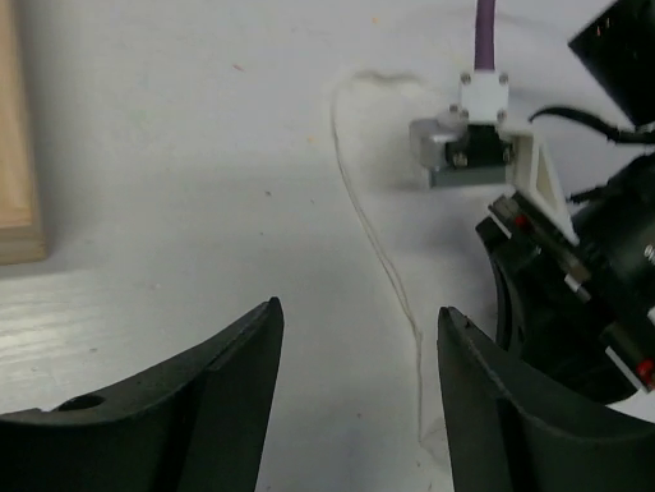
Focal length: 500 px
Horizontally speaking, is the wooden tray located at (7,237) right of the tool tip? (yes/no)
No

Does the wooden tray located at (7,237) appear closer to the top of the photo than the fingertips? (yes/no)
Yes

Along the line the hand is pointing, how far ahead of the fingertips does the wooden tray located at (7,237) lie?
Roughly 1.4 inches

